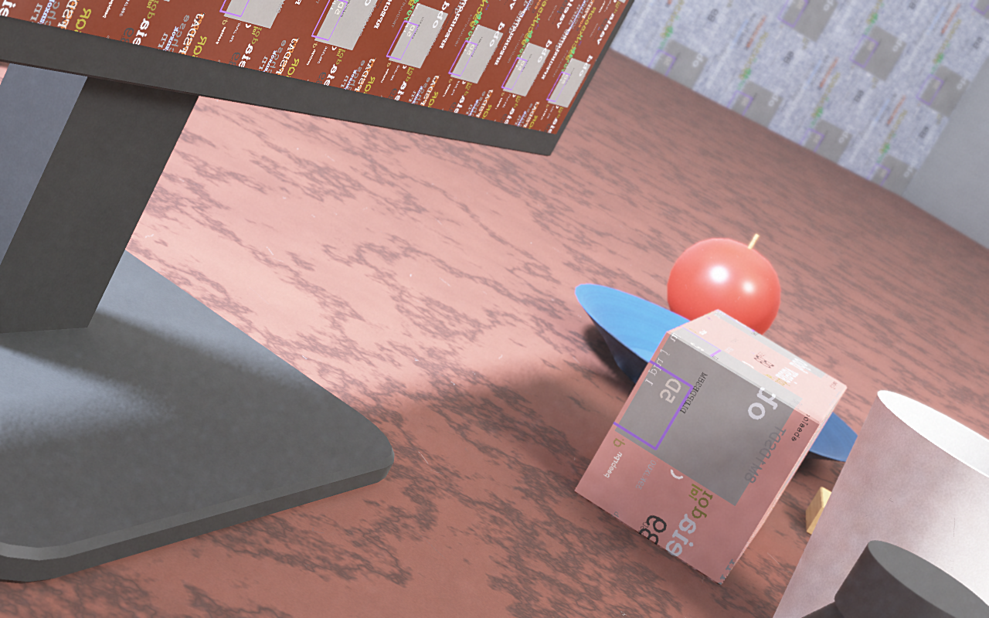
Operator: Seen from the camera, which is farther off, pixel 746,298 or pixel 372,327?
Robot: pixel 746,298
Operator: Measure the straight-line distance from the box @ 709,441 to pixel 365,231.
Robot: around 308mm
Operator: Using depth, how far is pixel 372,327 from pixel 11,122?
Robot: around 274mm
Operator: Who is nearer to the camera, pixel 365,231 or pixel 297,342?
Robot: pixel 297,342
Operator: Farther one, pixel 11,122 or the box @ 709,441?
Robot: the box @ 709,441
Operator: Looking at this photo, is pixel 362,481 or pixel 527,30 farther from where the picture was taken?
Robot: pixel 527,30
